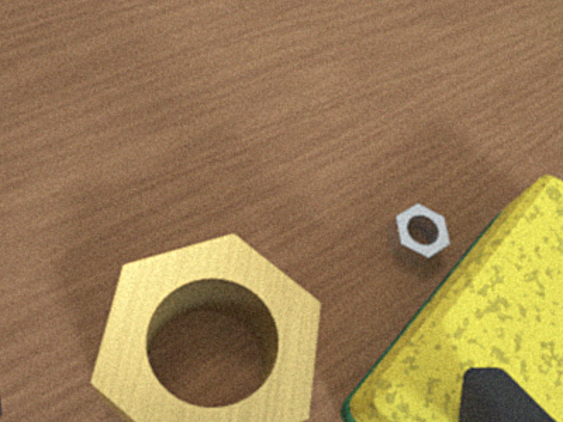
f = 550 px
Question: Camera distance of the surface at 332,298 (cm)? Leave out the unit.
Answer: 13.0

Question: Tell me how far into the scene the surface at 400,289 sits, measured from the camera. Answer in cm. Leave out the unit.
Answer: 13.5

Question: Of the surface at 61,417 and the surface at 145,0, which has the smaller depth?
Answer: surface at 61,417

Question: Let me know whether the surface at 199,94 is farther from the camera than 6.3 centimetres.
Answer: Yes.

Question: Estimate depth: the surface at 158,175. Answer in cm. Leave out the unit.
Answer: 13.7

Question: Calculate the distance from the surface at 332,298 to the surface at 429,189. Answer in cm. Leave out the unit.
Answer: 4.4

Question: If I'm looking through this camera, how far away is the surface at 429,189 (cm)? Leave out the unit.
Answer: 15.1

